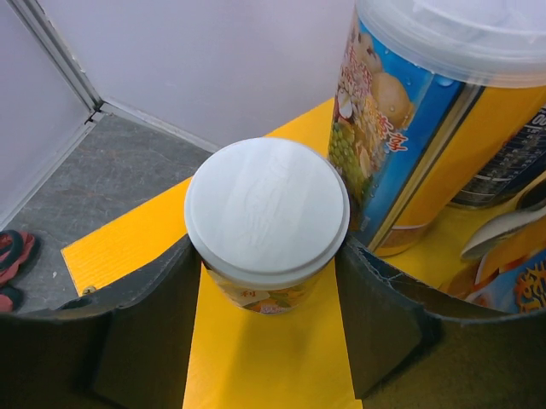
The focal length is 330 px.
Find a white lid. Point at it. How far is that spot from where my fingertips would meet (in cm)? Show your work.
Where the fingertips would meet: at (268, 243), depth ≈ 14.9 cm
White lid: at (266, 206), depth ≈ 12.6 cm
Ahead = object depth - fingertip depth = 12.6 - 14.9 = -2.3 cm
Right of the fingertips ≈ -0.1 cm
Down from the fingertips ≈ -1.6 cm
Distance = √(ahead² + right² + down²) = √((-2.3)² + (-0.1)² + (-1.6)²) = 2.8 cm
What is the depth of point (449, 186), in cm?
12.0
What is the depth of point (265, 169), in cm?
13.1
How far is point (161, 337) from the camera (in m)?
0.092
